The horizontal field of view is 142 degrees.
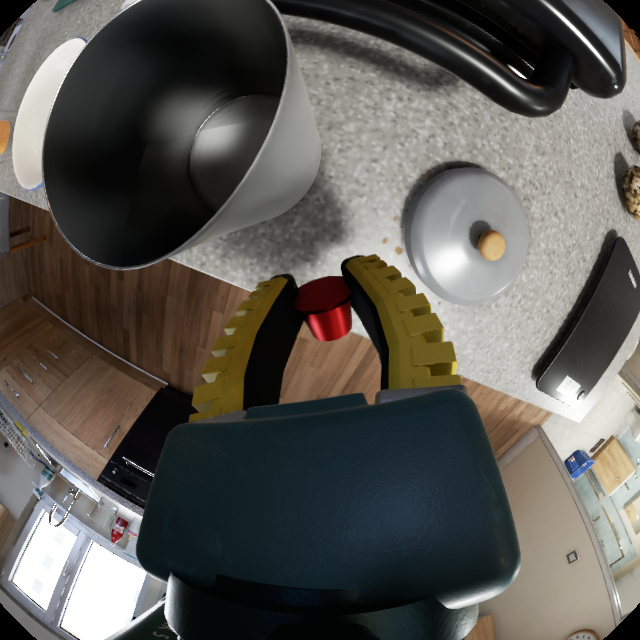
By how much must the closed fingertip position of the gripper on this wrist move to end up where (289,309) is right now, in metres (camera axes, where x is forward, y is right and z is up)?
(-0.011, -0.017, -0.010)

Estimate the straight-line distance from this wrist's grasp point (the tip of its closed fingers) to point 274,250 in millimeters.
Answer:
77

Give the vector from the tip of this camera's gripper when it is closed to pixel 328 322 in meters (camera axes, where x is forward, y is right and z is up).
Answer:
(-0.011, 0.003, -0.017)

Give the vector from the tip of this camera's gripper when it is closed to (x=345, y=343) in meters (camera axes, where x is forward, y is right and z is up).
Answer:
(1.149, 0.127, -0.134)

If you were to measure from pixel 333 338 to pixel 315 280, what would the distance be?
0.04 metres

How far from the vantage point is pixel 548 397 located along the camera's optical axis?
253 mm

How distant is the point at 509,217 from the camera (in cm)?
14.5

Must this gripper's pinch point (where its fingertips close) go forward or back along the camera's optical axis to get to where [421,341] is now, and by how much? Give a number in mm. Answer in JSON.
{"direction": "back", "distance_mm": 67}

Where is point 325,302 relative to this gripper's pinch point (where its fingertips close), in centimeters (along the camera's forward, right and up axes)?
(-1.6, 0.1, -0.7)

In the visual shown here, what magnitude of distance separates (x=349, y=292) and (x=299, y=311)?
2.6cm

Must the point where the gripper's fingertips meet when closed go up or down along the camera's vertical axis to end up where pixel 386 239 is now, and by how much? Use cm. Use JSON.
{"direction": "up", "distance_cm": 4.6}

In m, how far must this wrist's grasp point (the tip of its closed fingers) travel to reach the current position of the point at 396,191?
0.10

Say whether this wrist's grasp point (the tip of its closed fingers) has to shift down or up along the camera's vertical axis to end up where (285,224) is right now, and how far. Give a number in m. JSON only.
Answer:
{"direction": "up", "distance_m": 0.057}

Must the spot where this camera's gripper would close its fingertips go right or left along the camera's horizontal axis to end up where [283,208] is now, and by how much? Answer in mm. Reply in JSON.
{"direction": "left", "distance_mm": 24}

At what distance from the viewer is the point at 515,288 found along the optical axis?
0.19 meters

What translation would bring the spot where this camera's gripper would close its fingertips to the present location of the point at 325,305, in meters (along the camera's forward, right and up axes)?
(-0.018, 0.001, -0.008)

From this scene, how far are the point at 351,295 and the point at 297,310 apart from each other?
2.7 centimetres

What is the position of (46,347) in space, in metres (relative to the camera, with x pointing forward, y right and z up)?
(1.063, -1.920, -0.193)

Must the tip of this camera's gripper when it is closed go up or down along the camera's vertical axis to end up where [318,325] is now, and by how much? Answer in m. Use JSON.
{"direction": "down", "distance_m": 0.018}

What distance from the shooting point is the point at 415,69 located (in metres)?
0.12
